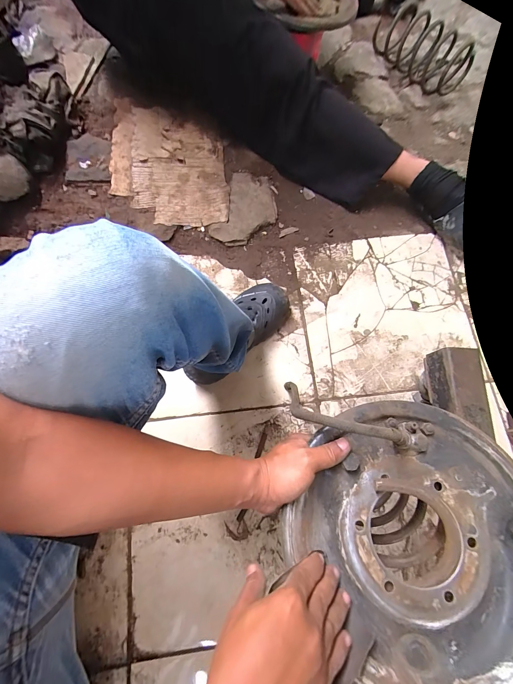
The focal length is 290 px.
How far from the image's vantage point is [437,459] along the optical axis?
1.054ft

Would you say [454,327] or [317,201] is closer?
[454,327]

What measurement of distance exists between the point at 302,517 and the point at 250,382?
1.143ft

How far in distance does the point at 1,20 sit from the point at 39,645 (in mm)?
1367

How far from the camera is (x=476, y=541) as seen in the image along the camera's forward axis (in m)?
0.290

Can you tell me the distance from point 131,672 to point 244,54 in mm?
1238

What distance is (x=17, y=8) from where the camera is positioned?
85.1 centimetres

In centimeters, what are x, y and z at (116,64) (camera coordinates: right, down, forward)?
(-40.9, -81.0, 84.5)

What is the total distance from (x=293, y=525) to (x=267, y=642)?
104mm

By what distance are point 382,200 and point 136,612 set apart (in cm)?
105.4

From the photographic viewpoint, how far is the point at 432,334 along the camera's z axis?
2.194ft

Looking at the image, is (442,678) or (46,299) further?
(442,678)

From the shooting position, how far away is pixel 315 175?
759mm

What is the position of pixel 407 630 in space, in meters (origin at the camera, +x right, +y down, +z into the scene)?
(0.148, 0.282, 0.275)

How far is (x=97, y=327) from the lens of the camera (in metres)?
0.187

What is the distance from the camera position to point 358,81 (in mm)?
828

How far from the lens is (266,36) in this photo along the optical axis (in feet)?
1.965

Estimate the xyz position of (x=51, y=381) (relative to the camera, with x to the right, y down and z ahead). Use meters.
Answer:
(-0.142, 0.027, 0.198)

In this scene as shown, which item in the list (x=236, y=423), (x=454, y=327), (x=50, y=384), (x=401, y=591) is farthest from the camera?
(x=454, y=327)

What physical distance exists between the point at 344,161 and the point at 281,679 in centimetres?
88.4

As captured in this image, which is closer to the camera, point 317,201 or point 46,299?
point 46,299

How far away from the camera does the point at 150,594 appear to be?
1.704ft

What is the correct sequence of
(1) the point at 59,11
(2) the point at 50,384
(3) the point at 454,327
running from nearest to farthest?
(2) the point at 50,384 → (3) the point at 454,327 → (1) the point at 59,11
